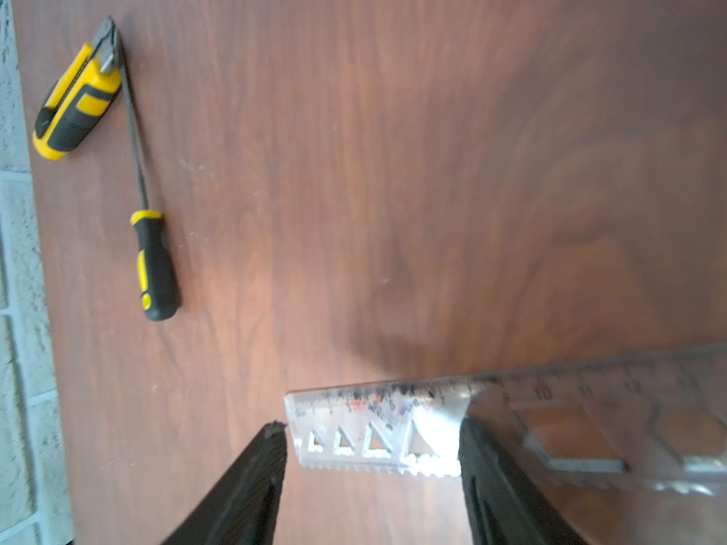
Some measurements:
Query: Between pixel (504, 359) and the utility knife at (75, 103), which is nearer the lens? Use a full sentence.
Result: Checking the utility knife at (75, 103) against pixel (504, 359), the one with less depth is pixel (504, 359).
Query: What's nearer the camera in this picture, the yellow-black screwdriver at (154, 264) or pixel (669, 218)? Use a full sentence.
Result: In this photo, of the yellow-black screwdriver at (154, 264) and pixel (669, 218), the one closer to the camera is pixel (669, 218).
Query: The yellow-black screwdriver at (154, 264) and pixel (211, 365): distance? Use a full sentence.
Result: From the yellow-black screwdriver at (154, 264) to pixel (211, 365) it is 2.5 inches.
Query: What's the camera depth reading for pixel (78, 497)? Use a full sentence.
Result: Pixel (78, 497) has a depth from the camera of 13.4 inches.
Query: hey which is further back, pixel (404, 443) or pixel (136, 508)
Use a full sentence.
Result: Given pixel (404, 443) and pixel (136, 508), the farther one from the lens is pixel (136, 508).
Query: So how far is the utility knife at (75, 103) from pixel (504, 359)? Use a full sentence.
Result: Between the utility knife at (75, 103) and pixel (504, 359), the distance is 11.3 inches.
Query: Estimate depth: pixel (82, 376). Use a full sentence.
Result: The image puts pixel (82, 376) at a depth of 11.7 inches.
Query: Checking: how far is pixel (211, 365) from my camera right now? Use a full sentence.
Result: Along the camera's viewing axis, pixel (211, 365) is 6.9 inches out.
